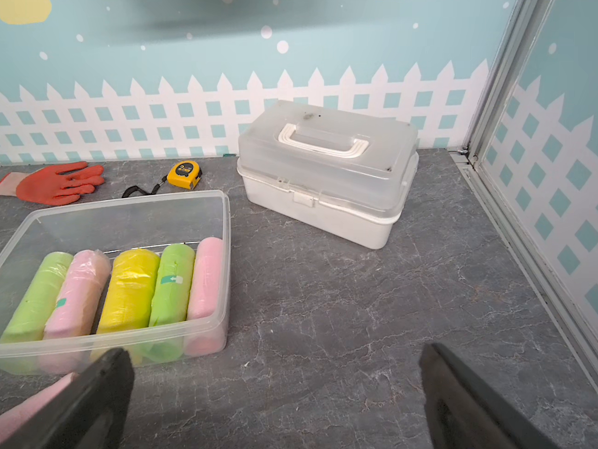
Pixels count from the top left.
Query: If the arm on the image's right takes whichever of the two is further right, which does it take, the light green roll at pixel (32,312) or the yellow roll at pixel (124,312)?
Result: the yellow roll
Query: Without any mirroring error, which side of the gripper does the yellow roll at pixel (124,312) show up on in the camera image, right or left?
Result: left
Query: Should someone push the light green roll at pixel (32,312) leftward, as the camera sees it, to bring it within the gripper's reach?
Result: no
